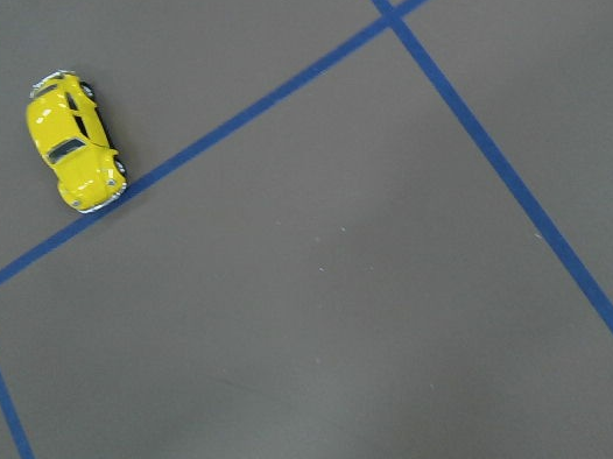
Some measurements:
Query: The car @ (70, 136): how wide? Round it.
Result: 5 cm
Query: Need to know how long the car @ (70, 136) is before moving on. Round it.
Result: 11 cm
